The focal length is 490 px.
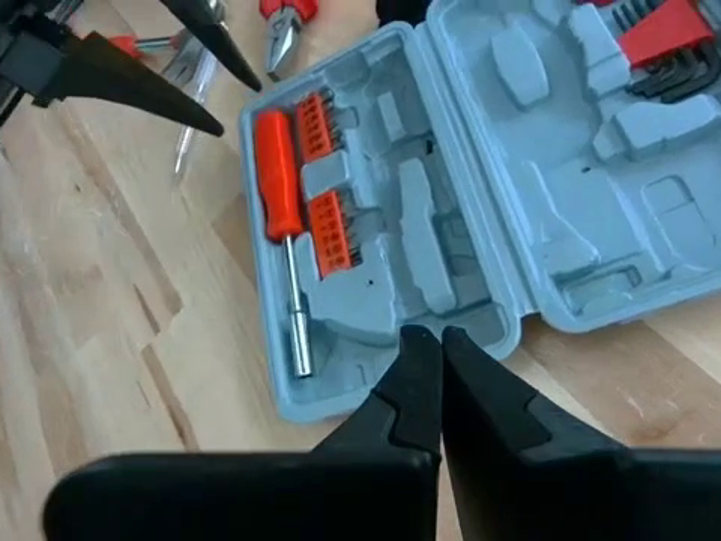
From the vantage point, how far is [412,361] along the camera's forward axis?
8.5 cm

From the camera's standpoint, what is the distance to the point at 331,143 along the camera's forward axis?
0.278 meters

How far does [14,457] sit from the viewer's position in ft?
1.111

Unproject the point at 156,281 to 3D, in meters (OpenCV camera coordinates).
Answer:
(-0.134, 0.008, 0.333)

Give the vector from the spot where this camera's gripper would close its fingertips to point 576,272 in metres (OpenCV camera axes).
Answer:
(0.076, -0.018, 0.098)

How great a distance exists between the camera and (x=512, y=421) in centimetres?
6.4

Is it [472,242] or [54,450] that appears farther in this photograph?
[54,450]

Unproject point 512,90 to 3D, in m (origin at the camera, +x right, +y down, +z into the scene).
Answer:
(0.076, -0.089, 0.235)

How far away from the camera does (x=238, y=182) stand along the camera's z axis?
329mm

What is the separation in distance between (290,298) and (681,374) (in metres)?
0.180

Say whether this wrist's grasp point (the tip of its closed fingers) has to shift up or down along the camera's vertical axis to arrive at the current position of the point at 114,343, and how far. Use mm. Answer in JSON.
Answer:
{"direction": "down", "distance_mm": 29}

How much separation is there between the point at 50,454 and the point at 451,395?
0.337m

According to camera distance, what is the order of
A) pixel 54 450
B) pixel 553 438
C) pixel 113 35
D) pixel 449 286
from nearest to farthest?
pixel 553 438 → pixel 449 286 → pixel 54 450 → pixel 113 35

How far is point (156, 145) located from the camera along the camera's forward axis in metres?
0.382

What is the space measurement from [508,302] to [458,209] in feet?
0.175

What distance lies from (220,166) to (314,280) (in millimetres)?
140

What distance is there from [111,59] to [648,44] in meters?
0.244

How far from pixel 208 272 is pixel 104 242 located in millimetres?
110

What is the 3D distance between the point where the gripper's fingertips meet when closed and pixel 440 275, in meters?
0.121

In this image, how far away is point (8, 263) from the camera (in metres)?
0.418

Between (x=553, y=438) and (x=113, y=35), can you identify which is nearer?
(x=553, y=438)

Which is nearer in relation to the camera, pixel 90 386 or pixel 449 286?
pixel 449 286

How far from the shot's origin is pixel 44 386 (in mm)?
348

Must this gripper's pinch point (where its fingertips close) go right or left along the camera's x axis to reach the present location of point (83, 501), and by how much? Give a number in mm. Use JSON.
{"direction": "left", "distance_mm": 38}

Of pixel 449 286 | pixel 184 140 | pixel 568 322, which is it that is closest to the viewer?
pixel 568 322

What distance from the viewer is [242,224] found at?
12.41 inches

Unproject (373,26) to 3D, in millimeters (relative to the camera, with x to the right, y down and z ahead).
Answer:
(9, -162, 322)
